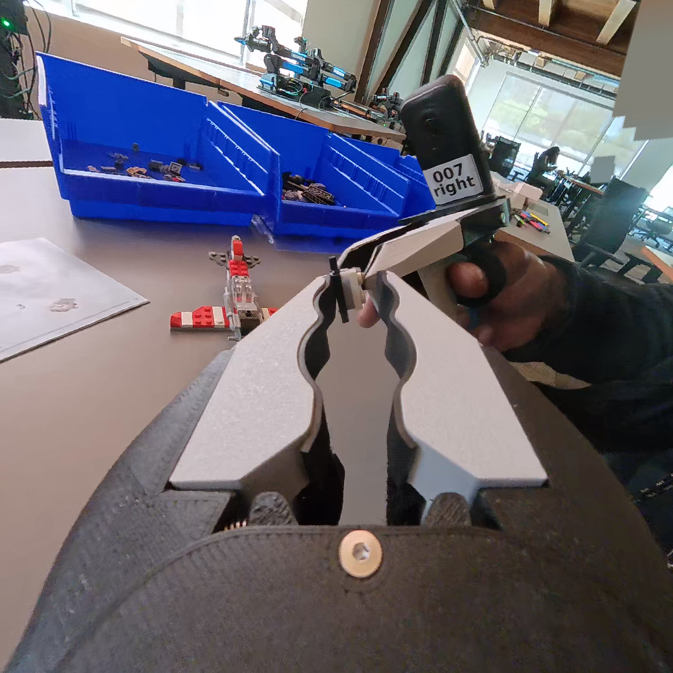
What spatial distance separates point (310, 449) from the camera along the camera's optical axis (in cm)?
7.3

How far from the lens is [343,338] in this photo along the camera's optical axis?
341mm

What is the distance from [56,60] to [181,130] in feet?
0.531

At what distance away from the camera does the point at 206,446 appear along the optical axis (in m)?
0.073

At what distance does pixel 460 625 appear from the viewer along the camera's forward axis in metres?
0.045

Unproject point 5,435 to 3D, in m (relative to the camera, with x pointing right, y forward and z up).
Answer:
(-0.169, 0.197, -0.050)

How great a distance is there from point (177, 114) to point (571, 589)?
71.7cm

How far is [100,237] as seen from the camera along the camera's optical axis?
0.361m

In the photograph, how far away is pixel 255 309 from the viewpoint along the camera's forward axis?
29.8cm

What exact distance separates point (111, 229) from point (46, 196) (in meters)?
0.087

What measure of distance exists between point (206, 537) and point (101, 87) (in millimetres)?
678

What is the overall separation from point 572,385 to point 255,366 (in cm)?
41.0

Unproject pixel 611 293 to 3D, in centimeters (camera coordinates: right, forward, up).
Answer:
(24.1, 28.8, 3.8)

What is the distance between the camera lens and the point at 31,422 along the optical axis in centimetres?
20.5

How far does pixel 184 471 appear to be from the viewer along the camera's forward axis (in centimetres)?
6.9

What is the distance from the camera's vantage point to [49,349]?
24.5 centimetres

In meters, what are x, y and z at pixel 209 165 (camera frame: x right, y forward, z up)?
(-0.206, 0.578, 0.283)

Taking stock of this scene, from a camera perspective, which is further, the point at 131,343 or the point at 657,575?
the point at 131,343

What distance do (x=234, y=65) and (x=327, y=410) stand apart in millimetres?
4112

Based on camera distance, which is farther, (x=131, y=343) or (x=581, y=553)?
(x=131, y=343)
